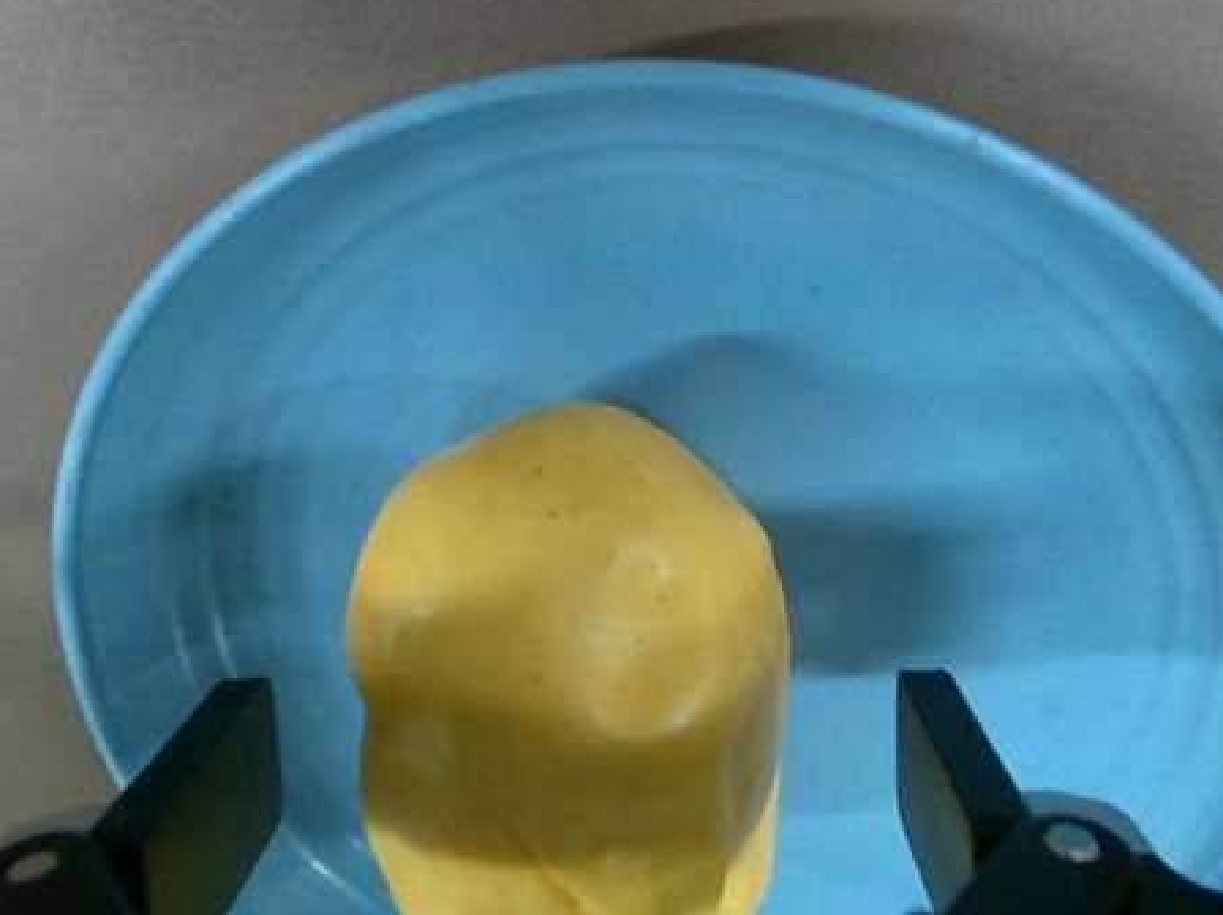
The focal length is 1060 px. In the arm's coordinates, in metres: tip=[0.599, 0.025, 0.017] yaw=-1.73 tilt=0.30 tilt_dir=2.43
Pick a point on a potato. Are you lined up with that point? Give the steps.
Potato: at (567, 687)
Spot straight below the gripper: (588, 695)
Error right in the image ≈ 0.004 m
Error up in the image ≈ 0.027 m
Image right, in the arm's axes = (cos(yaw), sin(yaw)) = (cos(-1.73), sin(-1.73)) = (-0.159, -0.987)
Image up, in the arm's axes = (-sin(yaw), cos(yaw)) = (0.987, -0.159)
Move = error right × image right + error up × image up = 0.004 × (-0.159, -0.987) + 0.027 × (0.987, -0.159) = (0.026, -0.008) m
Target = tip + move = (0.599, 0.025) + (0.026, -0.008) = (0.625, 0.017) m
Distance to move = √(0.026² + (-0.008)²) = 0.027 m
Lined up (within 0.02 m)? 0.027 ≥ 0.02, so no
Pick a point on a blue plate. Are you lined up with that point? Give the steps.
Blue plate: at (1088, 415)
Spot straight below the gripper: (588, 695)
Error right in the image ≈ 0.071 m
Error up in the image ≈ 0.046 m
Image right, in the arm's axes = (cos(yaw), sin(yaw)) = (cos(-1.73), sin(-1.73)) = (-0.159, -0.987)
Image up, in the arm's axes = (-sin(yaw), cos(yaw)) = (0.987, -0.159)
Move = error right × image right + error up × image up = 0.071 × (-0.159, -0.987) + 0.046 × (0.987, -0.159) = (0.034, -0.077) m
Target = tip + move = (0.599, 0.025) + (0.034, -0.077) = (0.633, -0.052) m
Distance to move = √(0.034² + (-0.077)²) = 0.084 m
Lined up (within 0.02 m)? 0.084 ≥ 0.02, so no
